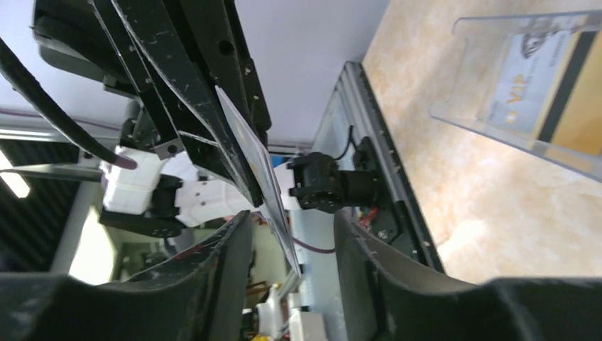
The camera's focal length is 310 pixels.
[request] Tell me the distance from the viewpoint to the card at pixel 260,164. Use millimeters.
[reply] About 141mm from the camera.
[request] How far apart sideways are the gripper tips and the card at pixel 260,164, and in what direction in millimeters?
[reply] Around 15mm left.
